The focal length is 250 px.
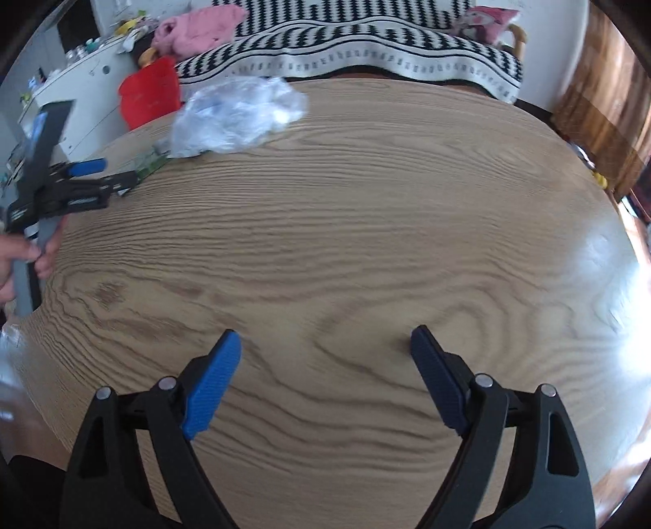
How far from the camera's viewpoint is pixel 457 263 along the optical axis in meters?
0.133

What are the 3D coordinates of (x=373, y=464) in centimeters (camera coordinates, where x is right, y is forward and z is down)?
(2.1, 8.6, 9.0)

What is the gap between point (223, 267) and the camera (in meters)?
0.147

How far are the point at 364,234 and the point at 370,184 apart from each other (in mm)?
47

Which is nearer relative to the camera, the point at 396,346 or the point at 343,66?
the point at 396,346

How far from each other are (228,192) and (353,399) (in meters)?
0.172

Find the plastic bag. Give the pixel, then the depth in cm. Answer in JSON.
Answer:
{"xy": [236, 118], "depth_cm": 18.3}

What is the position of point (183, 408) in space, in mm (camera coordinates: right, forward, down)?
(-45, 60, 45)

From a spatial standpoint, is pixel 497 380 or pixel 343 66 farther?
pixel 343 66

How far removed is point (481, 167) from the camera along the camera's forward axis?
17.8 cm

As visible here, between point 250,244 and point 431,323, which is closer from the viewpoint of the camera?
point 431,323

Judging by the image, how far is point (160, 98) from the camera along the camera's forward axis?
0.683 meters

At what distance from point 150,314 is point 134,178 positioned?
167mm

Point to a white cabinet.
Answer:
(81, 81)

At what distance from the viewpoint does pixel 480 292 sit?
0.403 ft

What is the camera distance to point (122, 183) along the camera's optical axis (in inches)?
7.20

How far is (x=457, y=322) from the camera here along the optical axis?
116 mm

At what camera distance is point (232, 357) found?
0.333 ft

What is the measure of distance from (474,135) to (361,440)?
285 millimetres
